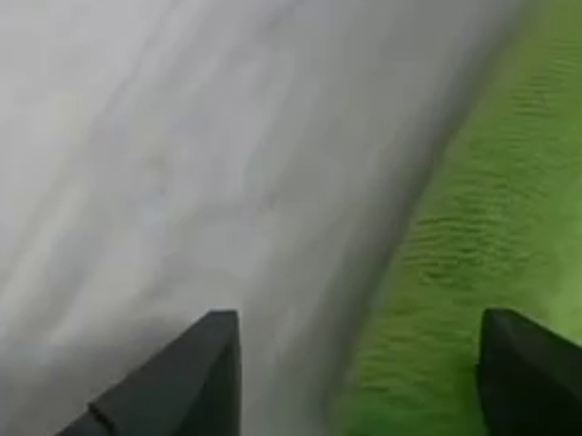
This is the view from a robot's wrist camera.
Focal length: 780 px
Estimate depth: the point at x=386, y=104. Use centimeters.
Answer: 15.6 centimeters.
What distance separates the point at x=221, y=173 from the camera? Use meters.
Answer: 0.127 meters.
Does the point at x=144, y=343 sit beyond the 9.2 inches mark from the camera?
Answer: No.
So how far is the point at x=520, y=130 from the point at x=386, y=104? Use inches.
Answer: 1.1 inches.
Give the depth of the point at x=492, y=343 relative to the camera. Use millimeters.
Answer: 100 millimeters.
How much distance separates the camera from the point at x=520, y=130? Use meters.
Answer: 0.157 meters.
